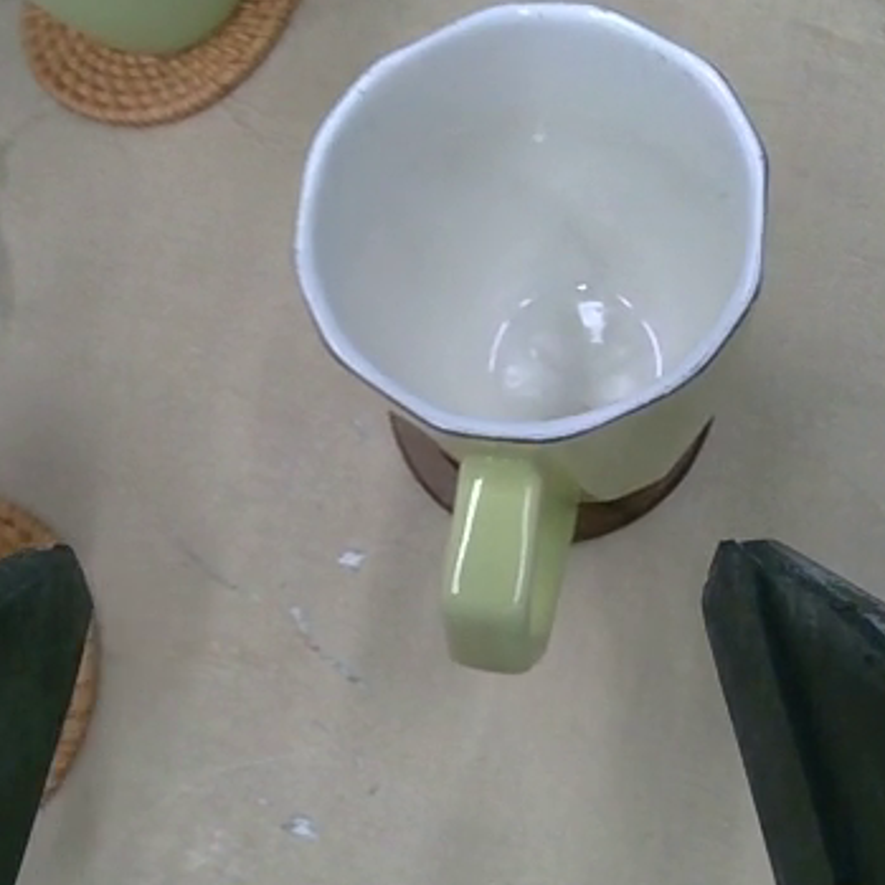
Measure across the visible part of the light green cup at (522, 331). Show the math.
True size ~ 7.0 cm
Endpoints: (378, 391), (760, 234)
Apparent size = sqrt((760 - 378)**2 + (391 - 234)**2) = 413 px
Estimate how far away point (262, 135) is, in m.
0.344
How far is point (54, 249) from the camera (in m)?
0.348
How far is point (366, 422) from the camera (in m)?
0.312
